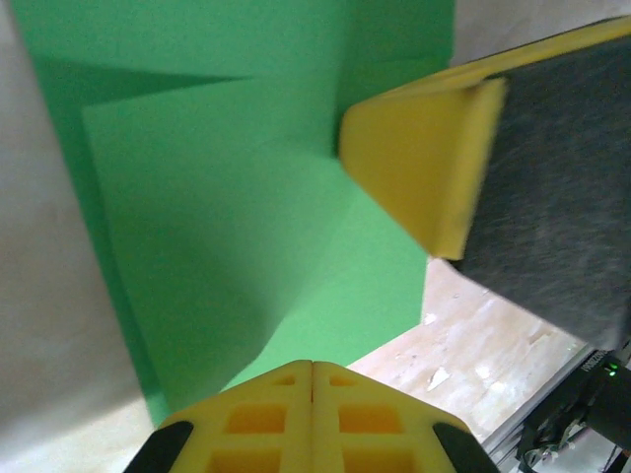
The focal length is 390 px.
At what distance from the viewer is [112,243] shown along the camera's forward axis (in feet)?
0.245

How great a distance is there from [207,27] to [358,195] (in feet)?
0.182

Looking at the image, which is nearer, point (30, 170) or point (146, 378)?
point (30, 170)

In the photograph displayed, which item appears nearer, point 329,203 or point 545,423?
point 329,203

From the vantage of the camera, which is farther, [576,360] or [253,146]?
[576,360]

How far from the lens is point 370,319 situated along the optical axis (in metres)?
0.131

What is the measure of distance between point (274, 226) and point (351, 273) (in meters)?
0.033

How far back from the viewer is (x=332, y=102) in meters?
0.091

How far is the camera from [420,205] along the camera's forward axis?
2.98 inches

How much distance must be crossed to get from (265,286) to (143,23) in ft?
0.204

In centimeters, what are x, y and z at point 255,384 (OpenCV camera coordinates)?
(-1.1, 2.9, 7.8)

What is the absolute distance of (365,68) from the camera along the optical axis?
9.3cm

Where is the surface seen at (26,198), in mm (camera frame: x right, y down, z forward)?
(-47, -7, 64)

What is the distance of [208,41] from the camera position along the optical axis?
2.80 inches

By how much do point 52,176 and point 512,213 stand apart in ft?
0.260

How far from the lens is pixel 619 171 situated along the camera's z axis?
0.194 feet

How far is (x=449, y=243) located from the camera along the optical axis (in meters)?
0.074
